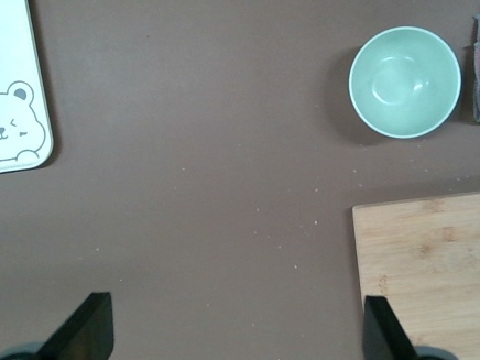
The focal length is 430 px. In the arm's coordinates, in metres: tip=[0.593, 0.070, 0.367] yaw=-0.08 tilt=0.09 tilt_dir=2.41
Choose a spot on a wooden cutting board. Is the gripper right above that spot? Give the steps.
Wooden cutting board: pixel (471, 283)
Going straight down, the gripper lands at: (280, 179)
Error right in the image ≈ 0.233 m
Error up in the image ≈ -0.128 m
Image right, in the arm's axes = (cos(yaw), sin(yaw)) = (cos(-0.08), sin(-0.08)) = (0.997, -0.080)
Image up, in the arm's axes = (-sin(yaw), cos(yaw)) = (0.080, 0.997)
Move = error right × image right + error up × image up = 0.233 × (0.997, -0.080) + (-0.128) × (0.080, 0.997) = (0.222, -0.146) m
Goal = tip + move = (0.593, 0.070) + (0.222, -0.146) = (0.815, -0.076) m
Length of the move = √(0.222² + (-0.146)²) = 0.266 m
Lined up (within 0.02 m)? 0.266 ≥ 0.02, so no
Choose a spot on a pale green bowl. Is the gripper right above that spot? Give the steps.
Pale green bowl: pixel (405, 72)
Going straight down, the gripper lands at: (280, 179)
Error right in the image ≈ 0.149 m
Error up in the image ≈ 0.128 m
Image right, in the arm's axes = (cos(yaw), sin(yaw)) = (cos(-0.08), sin(-0.08)) = (0.997, -0.080)
Image up, in the arm's axes = (-sin(yaw), cos(yaw)) = (0.080, 0.997)
Move = error right × image right + error up × image up = 0.149 × (0.997, -0.080) + 0.128 × (0.080, 0.997) = (0.159, 0.116) m
Goal = tip + move = (0.593, 0.070) + (0.159, 0.116) = (0.752, 0.186) m
Length of the move = √(0.159² + 0.116²) = 0.197 m
Lined up (within 0.02 m)? 0.197 ≥ 0.02, so no
